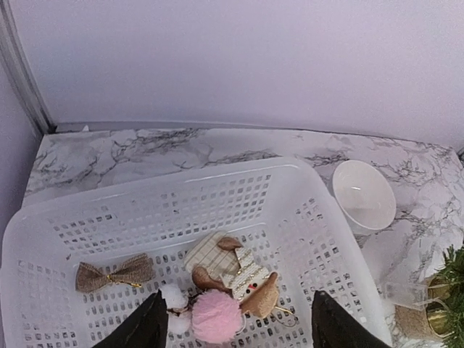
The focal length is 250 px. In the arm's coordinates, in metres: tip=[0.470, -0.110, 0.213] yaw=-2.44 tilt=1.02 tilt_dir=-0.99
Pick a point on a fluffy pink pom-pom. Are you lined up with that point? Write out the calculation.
Fluffy pink pom-pom: at (216, 315)
Where the gripper would land if lowered vertically: (209, 314)
Error right in the picture ≈ 0.007 m
Error up in the picture ≈ -0.001 m
Picture right, in the arm's axes = (cos(yaw), sin(yaw)) = (cos(-2.44), sin(-2.44)) = (-0.764, -0.645)
Picture up, in the arm's axes = (-sin(yaw), cos(yaw)) = (0.645, -0.764)
Move = error right · picture right + error up · picture up = 0.007 · (-0.764, -0.645) + (-0.001) · (0.645, -0.764) = (-0.006, -0.004) m
Goal = tip + move = (0.470, -0.110) + (-0.006, -0.004) = (0.464, -0.114) m
Length of the move = √((-0.006)² + (-0.004)²) = 0.007 m
Lined up (within 0.02 m)? 0.007 < 0.02, so yes
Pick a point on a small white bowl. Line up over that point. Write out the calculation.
Small white bowl: at (363, 193)
Where the gripper would land if lowered vertically: (209, 314)
Error right in the picture ≈ 0.245 m
Error up in the picture ≈ 0.172 m
Picture right, in the arm's axes = (cos(yaw), sin(yaw)) = (cos(-2.44), sin(-2.44)) = (-0.764, -0.645)
Picture up, in the arm's axes = (-sin(yaw), cos(yaw)) = (0.645, -0.764)
Move = error right · picture right + error up · picture up = 0.245 · (-0.764, -0.645) + 0.172 · (0.645, -0.764) = (-0.076, -0.289) m
Goal = tip + move = (0.470, -0.110) + (-0.076, -0.289) = (0.394, -0.399) m
Length of the move = √((-0.076)² + (-0.289)²) = 0.299 m
Lined up before moving (within 0.02 m)? 0.299 ≥ 0.02, so no
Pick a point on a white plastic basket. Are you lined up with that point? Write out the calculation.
White plastic basket: at (272, 203)
Where the gripper would land if lowered vertically: (209, 314)
Error right in the picture ≈ 0.075 m
Error up in the picture ≈ 0.134 m
Picture right, in the arm's axes = (cos(yaw), sin(yaw)) = (cos(-2.44), sin(-2.44)) = (-0.764, -0.645)
Picture up, in the arm's axes = (-sin(yaw), cos(yaw)) = (0.645, -0.764)
Move = error right · picture right + error up · picture up = 0.075 · (-0.764, -0.645) + 0.134 · (0.645, -0.764) = (0.029, -0.151) m
Goal = tip + move = (0.470, -0.110) + (0.029, -0.151) = (0.499, -0.261) m
Length of the move = √(0.029² + (-0.151)²) = 0.154 m
Lined up (within 0.02 m)? 0.154 ≥ 0.02, so no
